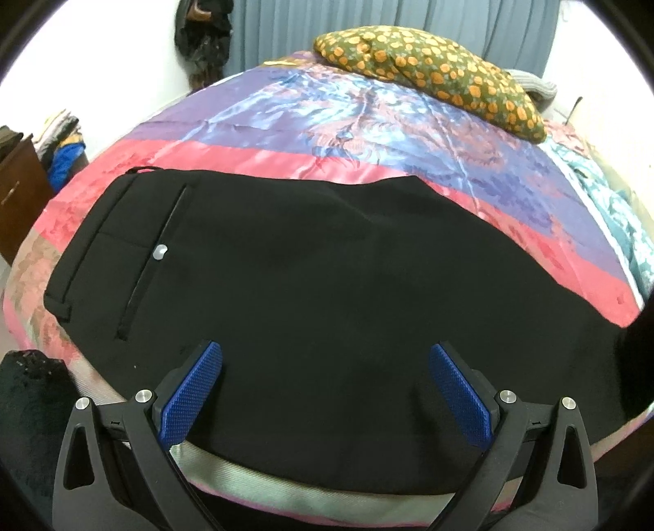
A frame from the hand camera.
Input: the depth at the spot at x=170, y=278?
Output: 13.9 cm
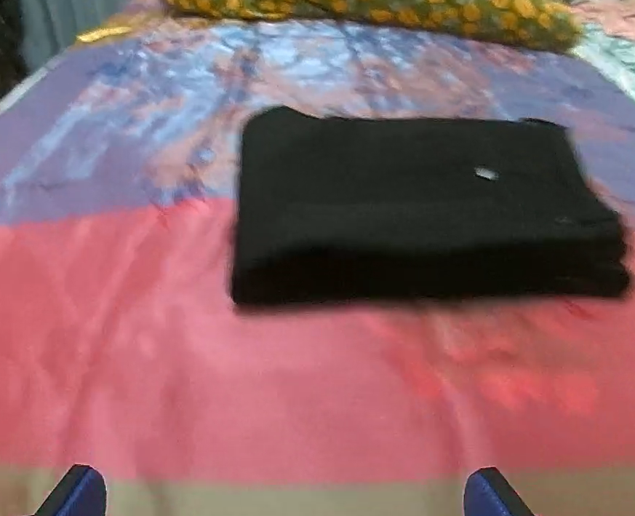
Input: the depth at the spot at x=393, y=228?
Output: 27.0 cm
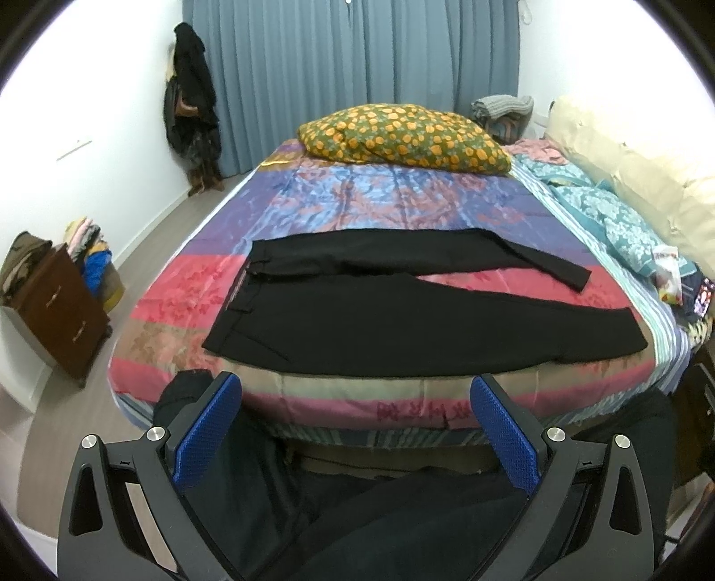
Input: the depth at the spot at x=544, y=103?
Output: 144.9 cm
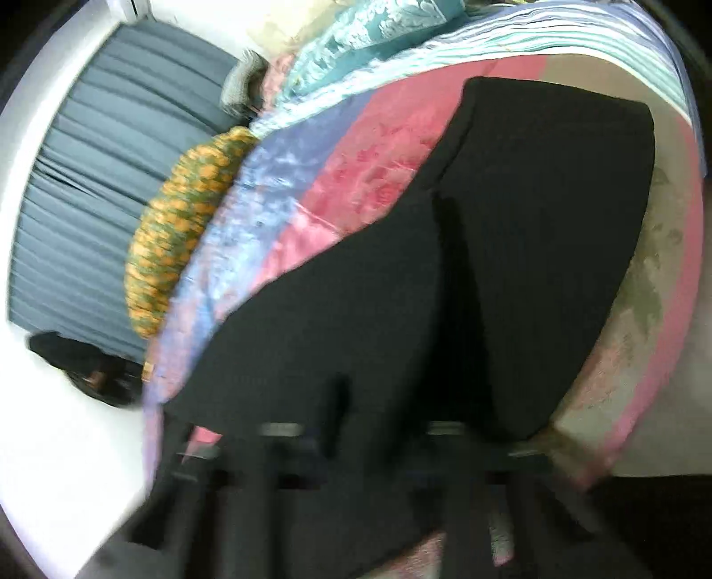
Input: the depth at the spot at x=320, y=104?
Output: 40.3 cm
